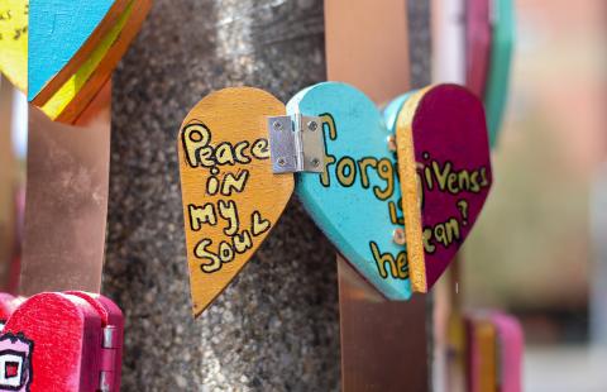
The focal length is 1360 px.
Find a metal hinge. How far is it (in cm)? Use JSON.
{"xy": [296, 144], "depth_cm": 60.0}
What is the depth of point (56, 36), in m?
0.608
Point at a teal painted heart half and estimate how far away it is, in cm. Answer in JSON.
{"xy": [355, 186], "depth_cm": 62.2}
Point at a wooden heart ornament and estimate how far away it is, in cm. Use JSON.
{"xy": [228, 186], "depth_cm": 59.6}
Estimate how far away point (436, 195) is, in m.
0.642
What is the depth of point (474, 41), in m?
0.807
